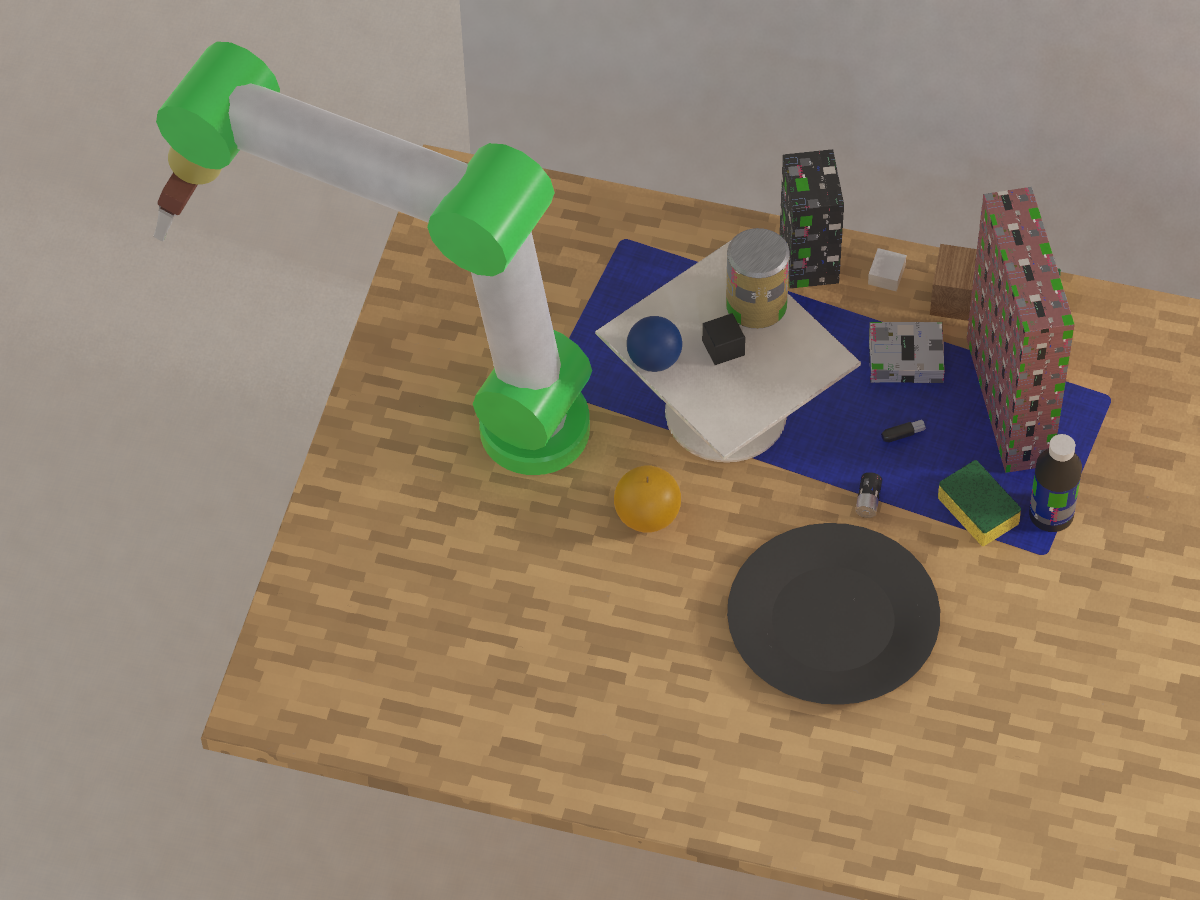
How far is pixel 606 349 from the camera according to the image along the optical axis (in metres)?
4.530

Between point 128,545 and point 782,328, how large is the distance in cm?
124.2

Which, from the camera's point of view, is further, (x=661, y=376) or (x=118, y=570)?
(x=118, y=570)

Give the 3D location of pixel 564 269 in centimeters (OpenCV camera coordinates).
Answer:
(-4.5, -22.9, 460.2)

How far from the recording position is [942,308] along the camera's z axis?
178.62 inches

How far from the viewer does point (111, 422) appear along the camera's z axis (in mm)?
5305

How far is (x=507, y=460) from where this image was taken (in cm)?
440.9

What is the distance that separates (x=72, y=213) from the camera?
552.3 centimetres

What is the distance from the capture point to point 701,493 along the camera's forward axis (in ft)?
14.463

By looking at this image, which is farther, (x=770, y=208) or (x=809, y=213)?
(x=770, y=208)

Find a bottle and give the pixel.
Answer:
(1055, 485)

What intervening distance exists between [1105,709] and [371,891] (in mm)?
1138

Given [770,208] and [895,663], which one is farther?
[770,208]

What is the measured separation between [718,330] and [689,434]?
0.178 meters

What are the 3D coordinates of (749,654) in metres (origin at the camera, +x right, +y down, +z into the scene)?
(0.176, 0.240, 4.261)

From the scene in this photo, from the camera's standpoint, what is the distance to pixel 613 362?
14.825 feet

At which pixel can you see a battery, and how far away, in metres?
(868, 495), 4.371 metres

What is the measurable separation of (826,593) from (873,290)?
18.02 inches

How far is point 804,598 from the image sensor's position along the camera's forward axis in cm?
431.7
